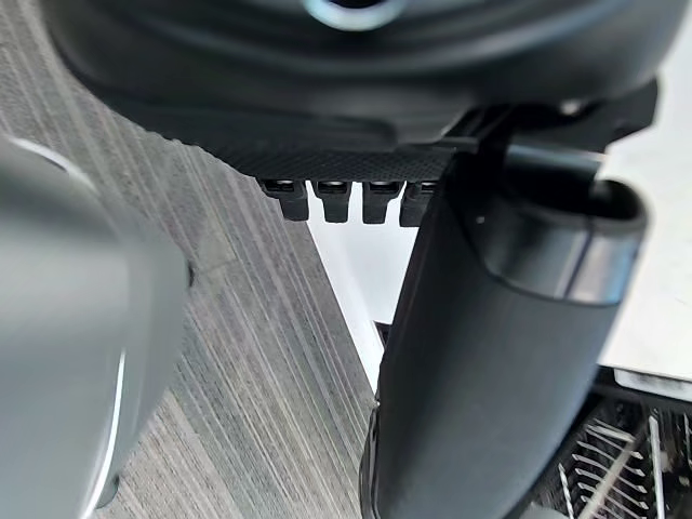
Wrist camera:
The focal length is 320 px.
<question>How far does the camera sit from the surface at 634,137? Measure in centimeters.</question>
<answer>approximately 20.9 centimeters</answer>
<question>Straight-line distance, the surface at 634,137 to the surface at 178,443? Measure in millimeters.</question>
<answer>approximately 680 millimeters</answer>
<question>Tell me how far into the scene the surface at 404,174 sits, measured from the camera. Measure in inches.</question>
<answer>approximately 3.3 inches</answer>
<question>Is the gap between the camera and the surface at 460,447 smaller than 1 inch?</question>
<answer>no</answer>
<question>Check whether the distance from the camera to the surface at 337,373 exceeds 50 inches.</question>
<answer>no</answer>
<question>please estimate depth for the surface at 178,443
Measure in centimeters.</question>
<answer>approximately 52.5 centimeters</answer>
